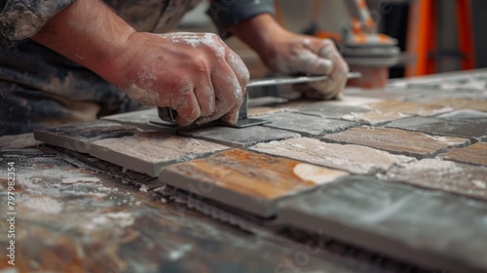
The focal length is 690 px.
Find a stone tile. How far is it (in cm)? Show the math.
Pixel: (246, 178)
Opposite edges: (159, 176), (346, 175)
Apparent span = √((346 − 159)² + (176 − 175)²) = 187 px
Real span ≈ 13.0 cm
Depth = focal length × real span / apparent span = 690 × 13.0 / 187 = 48.0 cm
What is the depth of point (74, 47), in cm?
58.8
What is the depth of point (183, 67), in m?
0.571
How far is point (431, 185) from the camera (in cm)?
47.1
